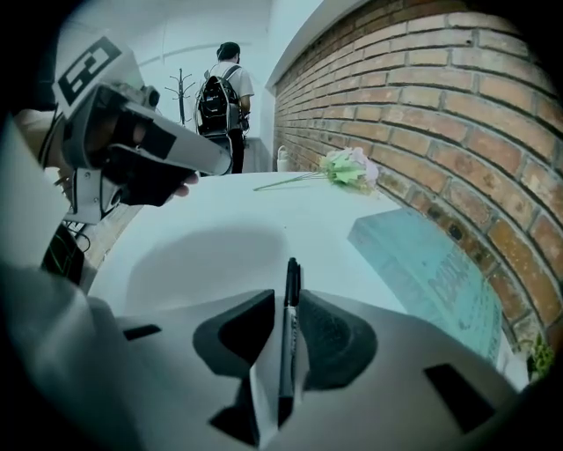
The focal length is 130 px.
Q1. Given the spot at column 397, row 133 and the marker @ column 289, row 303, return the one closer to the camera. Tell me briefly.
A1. The nearer one is the marker @ column 289, row 303.

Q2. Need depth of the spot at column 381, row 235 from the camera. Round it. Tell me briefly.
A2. The spot at column 381, row 235 sits about 0.13 meters away.

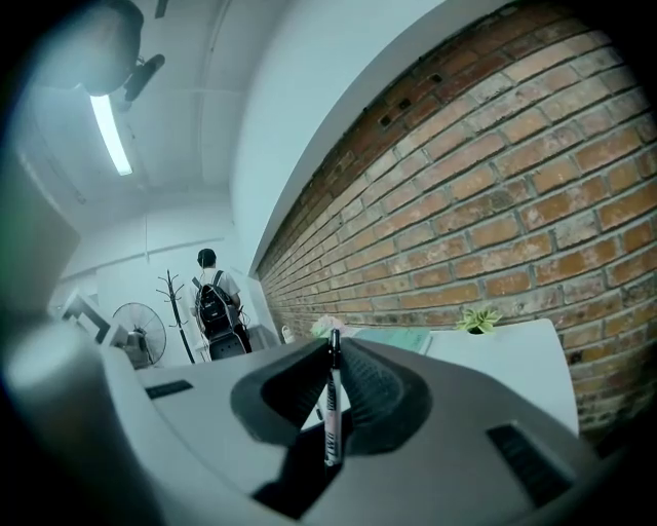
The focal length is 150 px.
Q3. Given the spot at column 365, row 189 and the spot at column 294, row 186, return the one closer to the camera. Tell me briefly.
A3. The nearer one is the spot at column 365, row 189.

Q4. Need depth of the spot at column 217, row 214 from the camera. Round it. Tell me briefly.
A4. The spot at column 217, row 214 sits about 2.16 meters away.

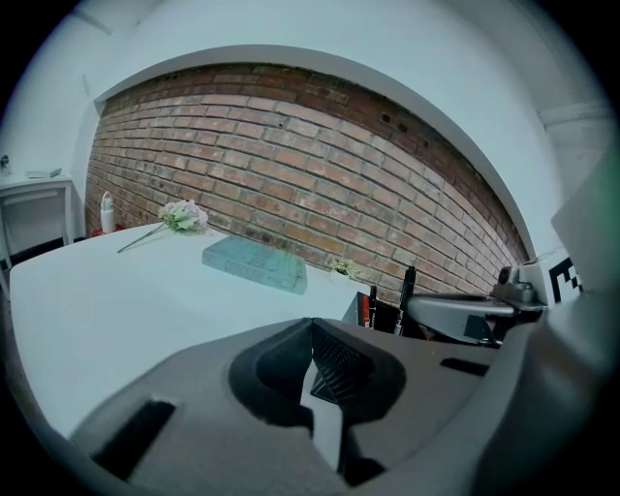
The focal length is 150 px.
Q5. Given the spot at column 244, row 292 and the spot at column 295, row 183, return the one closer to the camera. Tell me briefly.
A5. The nearer one is the spot at column 244, row 292.

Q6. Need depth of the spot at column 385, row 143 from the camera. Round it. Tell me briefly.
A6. The spot at column 385, row 143 sits about 0.43 meters away.

